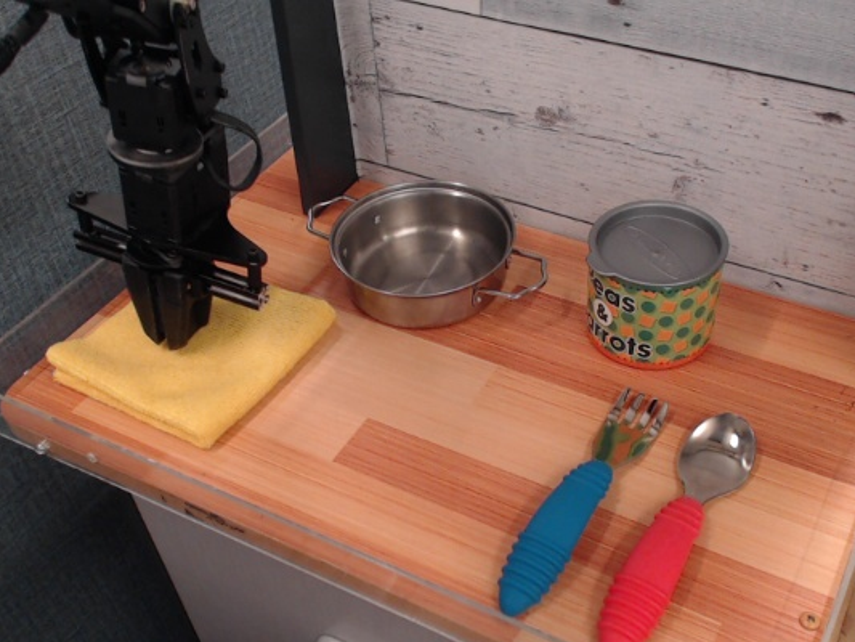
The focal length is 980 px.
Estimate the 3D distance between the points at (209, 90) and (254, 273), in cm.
8.4
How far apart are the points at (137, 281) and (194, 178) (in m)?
0.06
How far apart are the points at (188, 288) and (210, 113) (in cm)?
8.3
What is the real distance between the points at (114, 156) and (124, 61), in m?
0.04
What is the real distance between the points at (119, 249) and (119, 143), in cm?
6.4
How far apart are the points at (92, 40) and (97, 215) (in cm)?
9.2
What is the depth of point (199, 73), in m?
0.41
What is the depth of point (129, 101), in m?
0.41
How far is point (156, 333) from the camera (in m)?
0.50
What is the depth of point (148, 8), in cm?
36.4
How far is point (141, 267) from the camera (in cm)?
46.7
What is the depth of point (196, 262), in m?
0.46
